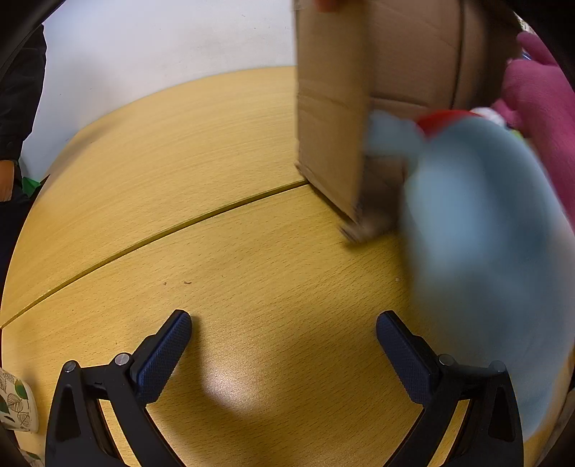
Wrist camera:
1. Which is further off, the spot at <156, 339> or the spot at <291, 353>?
The spot at <291, 353>
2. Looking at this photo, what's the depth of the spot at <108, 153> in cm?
23.0 cm
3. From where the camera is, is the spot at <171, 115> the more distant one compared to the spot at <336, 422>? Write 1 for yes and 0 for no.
1
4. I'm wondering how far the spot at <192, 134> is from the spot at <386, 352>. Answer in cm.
28.7 cm
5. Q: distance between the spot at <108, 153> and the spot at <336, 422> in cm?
39.9 cm
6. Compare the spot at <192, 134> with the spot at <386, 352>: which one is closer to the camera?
The spot at <386, 352>
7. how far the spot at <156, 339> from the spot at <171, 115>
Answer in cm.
37.2 cm
